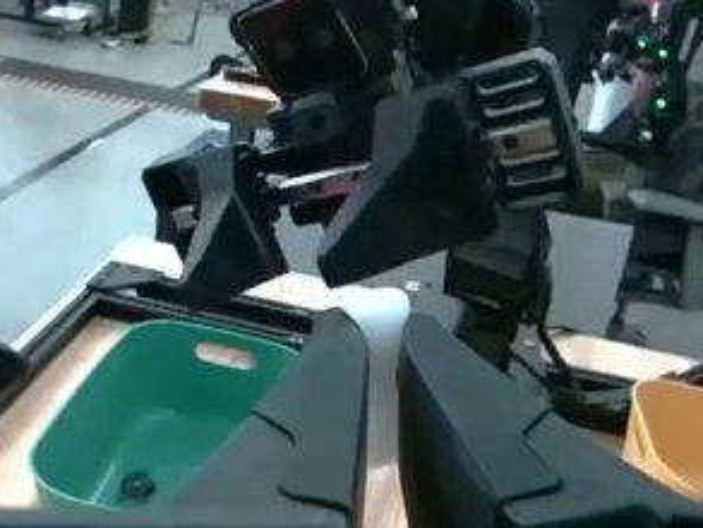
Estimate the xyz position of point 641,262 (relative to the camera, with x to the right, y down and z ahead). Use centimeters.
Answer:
(73.4, -0.6, 201.5)

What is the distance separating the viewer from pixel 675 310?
204.2 centimetres

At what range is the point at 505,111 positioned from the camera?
28.1 cm

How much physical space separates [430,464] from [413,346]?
19 mm

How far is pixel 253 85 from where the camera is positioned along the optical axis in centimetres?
180.6

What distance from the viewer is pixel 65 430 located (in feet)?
1.608

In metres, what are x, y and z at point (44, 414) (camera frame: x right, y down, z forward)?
(-0.239, 0.116, 0.596)

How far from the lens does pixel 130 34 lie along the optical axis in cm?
602.4

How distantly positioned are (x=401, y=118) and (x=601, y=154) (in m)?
1.825

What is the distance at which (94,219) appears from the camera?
3.091 meters

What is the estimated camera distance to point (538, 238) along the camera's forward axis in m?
0.654

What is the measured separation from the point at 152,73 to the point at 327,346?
5.634 m

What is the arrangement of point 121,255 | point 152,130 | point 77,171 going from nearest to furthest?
point 121,255, point 77,171, point 152,130

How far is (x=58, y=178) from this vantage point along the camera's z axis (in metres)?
3.426

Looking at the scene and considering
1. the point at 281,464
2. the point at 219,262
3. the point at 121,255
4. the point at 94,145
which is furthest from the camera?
the point at 94,145

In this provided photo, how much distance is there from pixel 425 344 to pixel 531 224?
57.0cm

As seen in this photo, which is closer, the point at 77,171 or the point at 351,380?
the point at 351,380

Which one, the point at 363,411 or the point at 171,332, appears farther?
the point at 171,332

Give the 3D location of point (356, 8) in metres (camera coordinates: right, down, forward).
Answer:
(0.002, -0.101, 0.303)

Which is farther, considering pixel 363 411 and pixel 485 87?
pixel 485 87

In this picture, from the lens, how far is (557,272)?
5.679 feet

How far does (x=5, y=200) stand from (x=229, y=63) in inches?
64.76

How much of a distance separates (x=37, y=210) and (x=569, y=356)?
2738mm
